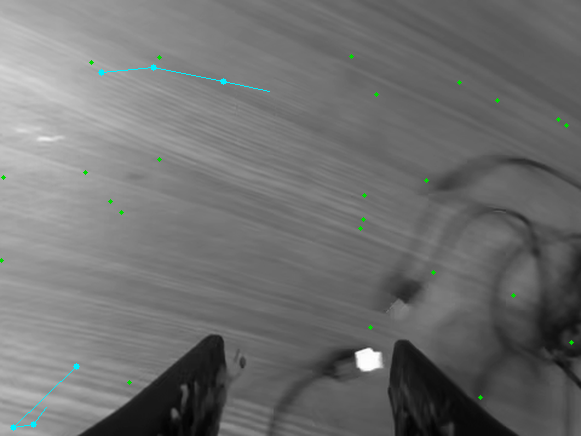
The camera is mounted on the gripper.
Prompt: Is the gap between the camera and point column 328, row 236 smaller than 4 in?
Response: no

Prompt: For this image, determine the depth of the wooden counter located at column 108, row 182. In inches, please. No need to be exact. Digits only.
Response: 9

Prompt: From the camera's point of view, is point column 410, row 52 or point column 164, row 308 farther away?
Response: point column 410, row 52

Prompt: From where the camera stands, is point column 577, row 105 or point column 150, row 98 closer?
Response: point column 150, row 98

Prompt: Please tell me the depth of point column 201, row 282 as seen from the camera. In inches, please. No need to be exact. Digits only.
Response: 9

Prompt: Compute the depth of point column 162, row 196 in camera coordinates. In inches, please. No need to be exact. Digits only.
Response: 9

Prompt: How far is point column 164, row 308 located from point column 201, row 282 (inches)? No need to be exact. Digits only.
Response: 1

